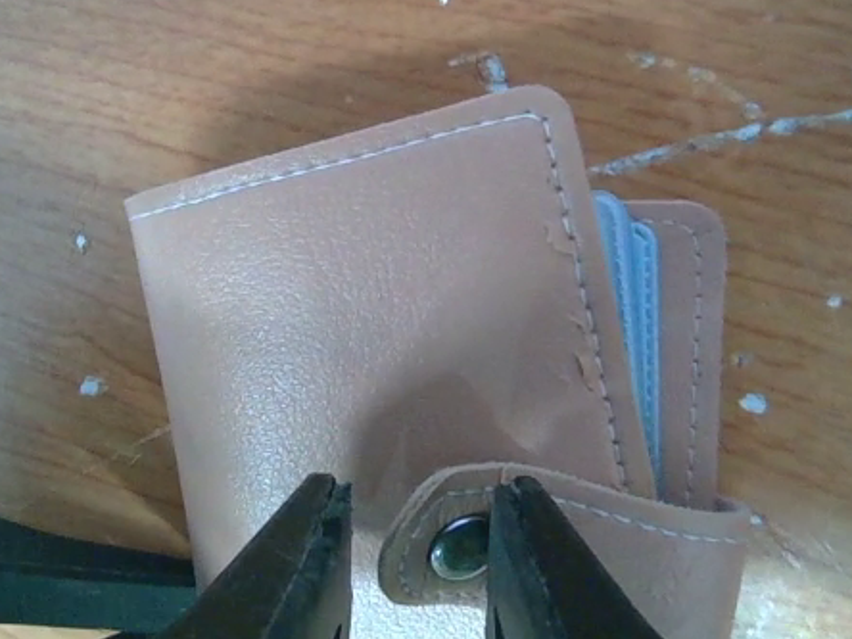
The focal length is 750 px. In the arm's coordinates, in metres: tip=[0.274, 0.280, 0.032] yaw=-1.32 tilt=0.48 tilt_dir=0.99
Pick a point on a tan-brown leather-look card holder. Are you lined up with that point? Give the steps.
Tan-brown leather-look card holder: pixel (384, 313)
Where the gripper would land: (427, 507)
Offset right in the picture: about -0.006 m
Offset up in the picture: about 0.024 m
Picture right, in the arm's axes = (cos(yaw), sin(yaw)) = (cos(-1.32), sin(-1.32)) = (0.248, -0.969)
Picture up, in the arm's axes = (-sin(yaw), cos(yaw)) = (0.969, 0.248)
Move = offset right * picture right + offset up * picture up = -0.006 * (0.248, -0.969) + 0.024 * (0.969, 0.248) = (0.022, 0.012) m
New position = tip + move = (0.274, 0.280) + (0.022, 0.012) = (0.296, 0.292) m
Length of the move = sqrt(0.022^2 + 0.012^2) = 0.025 m
Lined up (within 0.02 m)? 0.025 >= 0.02, so no
